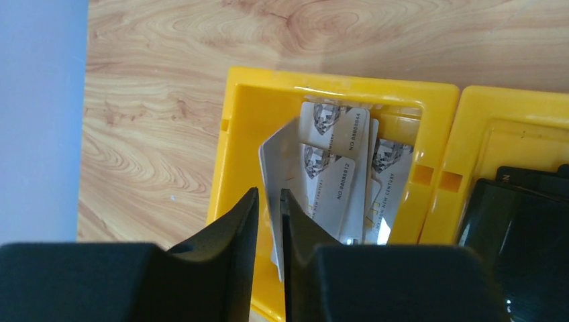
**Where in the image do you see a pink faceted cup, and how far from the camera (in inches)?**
No pink faceted cup in this image.

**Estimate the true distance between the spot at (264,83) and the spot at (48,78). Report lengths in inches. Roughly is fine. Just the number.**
20

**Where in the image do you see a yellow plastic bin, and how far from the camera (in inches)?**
(323,80), 5 inches

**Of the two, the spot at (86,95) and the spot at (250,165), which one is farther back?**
spot at (86,95)

